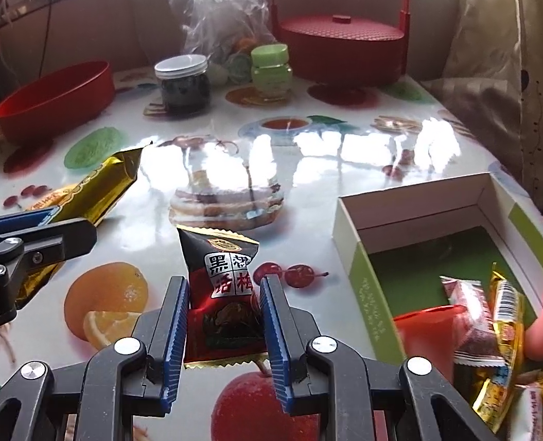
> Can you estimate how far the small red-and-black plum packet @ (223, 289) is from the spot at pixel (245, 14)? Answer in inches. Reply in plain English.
Measured in 3D, the distance from the spot at pixel (245, 14) to the small red-and-black plum packet @ (223, 289) is 17.5 in.
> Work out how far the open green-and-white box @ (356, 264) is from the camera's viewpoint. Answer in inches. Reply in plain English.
The distance between the lens and the open green-and-white box @ (356, 264) is 7.2 in.
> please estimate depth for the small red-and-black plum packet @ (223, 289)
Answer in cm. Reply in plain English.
The estimated depth of the small red-and-black plum packet @ (223, 289) from the camera is 11.2 cm.
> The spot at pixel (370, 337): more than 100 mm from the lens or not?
yes
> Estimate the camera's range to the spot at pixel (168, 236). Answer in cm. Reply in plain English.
The range from the camera to the spot at pixel (168, 236) is 23.1 cm.
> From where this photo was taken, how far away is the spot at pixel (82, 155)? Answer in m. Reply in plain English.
The camera sees the spot at pixel (82, 155) at a depth of 0.321 m.
